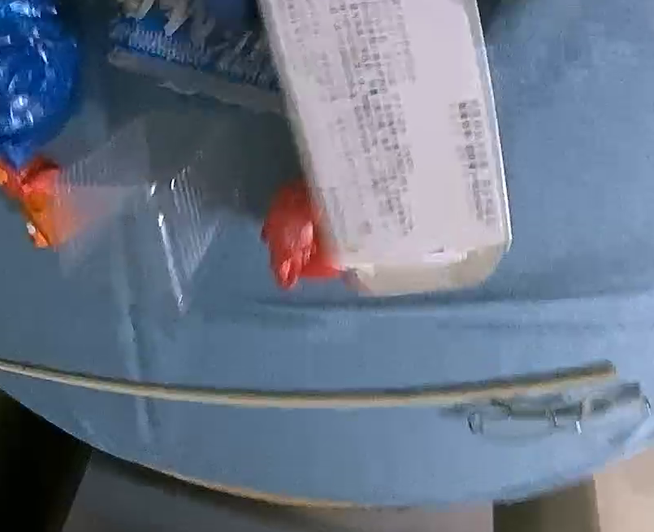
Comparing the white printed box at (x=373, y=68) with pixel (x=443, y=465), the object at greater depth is pixel (x=443, y=465).
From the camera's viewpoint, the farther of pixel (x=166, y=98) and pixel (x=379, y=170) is pixel (x=166, y=98).
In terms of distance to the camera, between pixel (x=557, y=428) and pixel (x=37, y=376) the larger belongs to pixel (x=37, y=376).
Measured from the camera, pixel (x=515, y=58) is 6.1 in away.
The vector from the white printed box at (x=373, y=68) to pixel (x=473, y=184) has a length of 1.4 in.
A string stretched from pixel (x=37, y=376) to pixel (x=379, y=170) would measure 17.5 in.
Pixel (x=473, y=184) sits 4.4 in from the camera.
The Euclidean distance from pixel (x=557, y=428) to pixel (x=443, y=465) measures 4.5 in.
